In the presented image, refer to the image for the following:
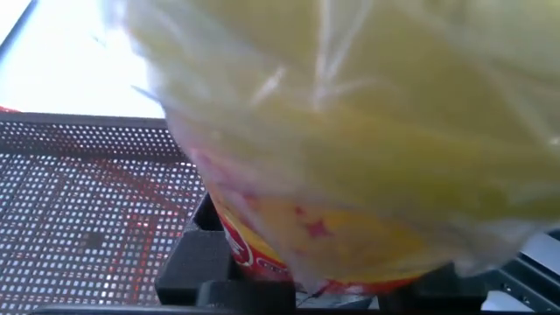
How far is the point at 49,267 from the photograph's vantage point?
15.85 inches

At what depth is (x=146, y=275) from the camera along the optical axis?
400mm

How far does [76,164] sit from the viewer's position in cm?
45.9

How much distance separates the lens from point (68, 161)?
45.9 cm

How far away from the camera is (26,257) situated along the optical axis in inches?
16.00

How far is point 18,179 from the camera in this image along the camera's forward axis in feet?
1.461

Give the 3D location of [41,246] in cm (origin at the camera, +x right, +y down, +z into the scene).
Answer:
(-34.6, 12.5, 41.3)

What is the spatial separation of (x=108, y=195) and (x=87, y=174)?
5.3cm

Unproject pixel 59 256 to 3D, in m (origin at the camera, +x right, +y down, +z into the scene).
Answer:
(-0.315, 0.139, 0.408)

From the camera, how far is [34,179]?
448 millimetres

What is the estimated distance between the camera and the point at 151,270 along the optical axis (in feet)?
1.320

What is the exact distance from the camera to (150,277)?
0.399 meters

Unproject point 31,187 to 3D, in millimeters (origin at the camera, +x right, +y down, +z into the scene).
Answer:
(-385, 43, 443)

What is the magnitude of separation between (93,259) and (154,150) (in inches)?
7.03

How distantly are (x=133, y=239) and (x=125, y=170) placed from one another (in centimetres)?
11.2
